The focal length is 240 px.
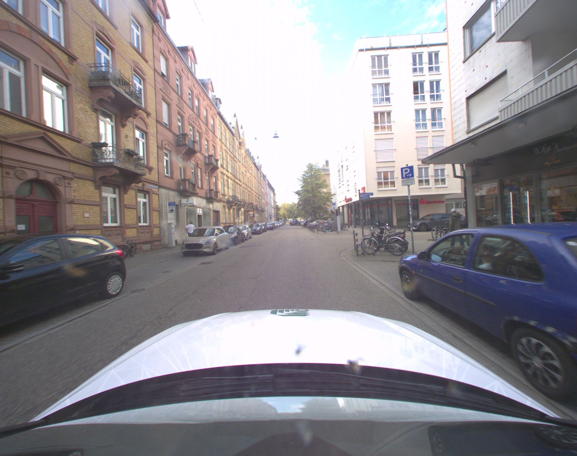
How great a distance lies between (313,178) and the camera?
45.3 meters

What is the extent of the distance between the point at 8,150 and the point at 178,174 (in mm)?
11363

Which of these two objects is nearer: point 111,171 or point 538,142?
point 538,142

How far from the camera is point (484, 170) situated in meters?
9.04

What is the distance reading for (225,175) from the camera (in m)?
31.3

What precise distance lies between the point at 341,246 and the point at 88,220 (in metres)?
12.0

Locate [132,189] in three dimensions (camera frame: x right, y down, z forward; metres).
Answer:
(-8.72, -2.15, 13.00)

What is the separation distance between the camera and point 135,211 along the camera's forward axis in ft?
43.4

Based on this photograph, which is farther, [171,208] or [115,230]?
[171,208]

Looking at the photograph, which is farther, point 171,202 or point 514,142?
point 171,202

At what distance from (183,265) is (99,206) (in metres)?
5.13

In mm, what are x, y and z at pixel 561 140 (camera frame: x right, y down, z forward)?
(7476, -2378, 6447)

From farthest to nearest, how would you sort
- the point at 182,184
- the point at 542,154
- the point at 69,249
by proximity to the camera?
the point at 182,184 → the point at 542,154 → the point at 69,249

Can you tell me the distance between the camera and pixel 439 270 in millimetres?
3418

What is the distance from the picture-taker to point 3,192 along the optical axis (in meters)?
7.17

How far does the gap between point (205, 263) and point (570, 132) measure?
12.1 metres

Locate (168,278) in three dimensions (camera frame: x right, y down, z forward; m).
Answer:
(-3.79, 1.54, 7.39)

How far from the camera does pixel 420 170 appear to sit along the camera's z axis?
23074mm

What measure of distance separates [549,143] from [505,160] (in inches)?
57.2

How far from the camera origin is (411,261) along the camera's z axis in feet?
14.2

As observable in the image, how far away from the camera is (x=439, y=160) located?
9.42 metres

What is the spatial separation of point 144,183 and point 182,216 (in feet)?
10.5

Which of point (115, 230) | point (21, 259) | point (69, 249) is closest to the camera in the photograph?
point (21, 259)
